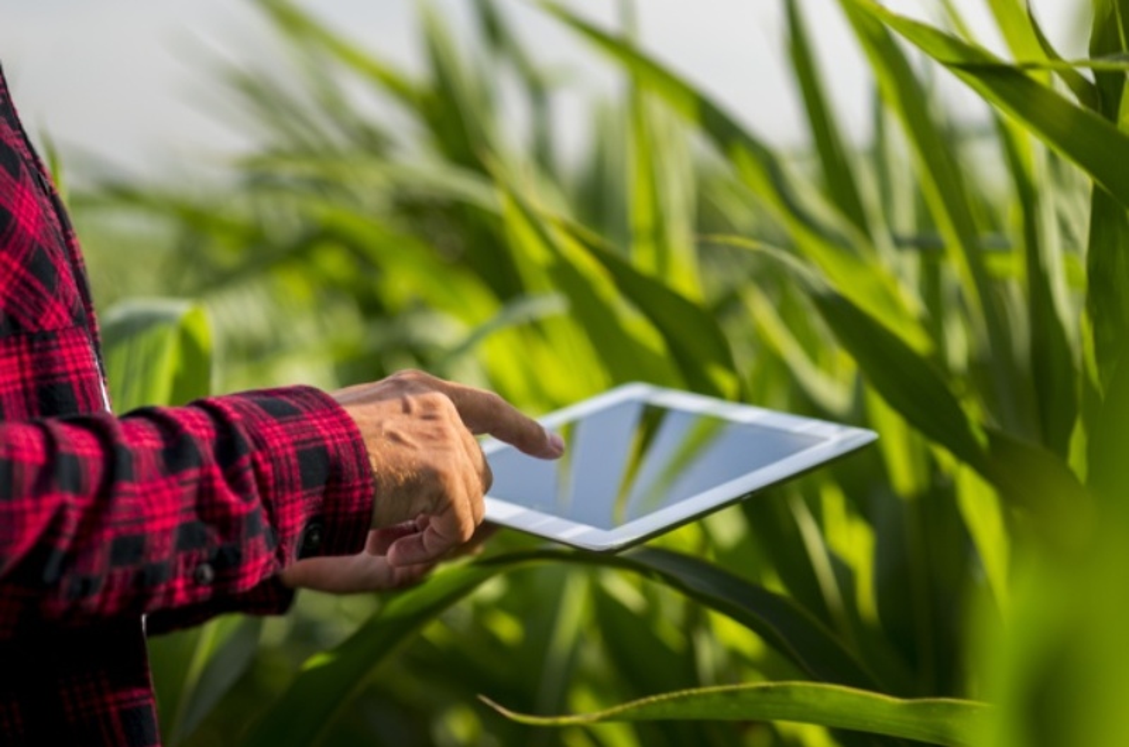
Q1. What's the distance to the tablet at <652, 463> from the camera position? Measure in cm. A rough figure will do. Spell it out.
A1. one hundred twenty centimetres

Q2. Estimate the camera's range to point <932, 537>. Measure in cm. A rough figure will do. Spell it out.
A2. one hundred forty centimetres

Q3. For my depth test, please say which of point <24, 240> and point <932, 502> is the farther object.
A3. point <932, 502>

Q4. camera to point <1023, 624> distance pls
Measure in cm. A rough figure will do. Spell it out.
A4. eighty-five centimetres

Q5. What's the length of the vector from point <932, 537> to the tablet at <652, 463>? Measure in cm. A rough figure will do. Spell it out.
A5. twenty-eight centimetres

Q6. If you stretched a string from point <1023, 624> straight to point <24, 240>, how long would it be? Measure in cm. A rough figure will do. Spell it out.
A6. forty-nine centimetres

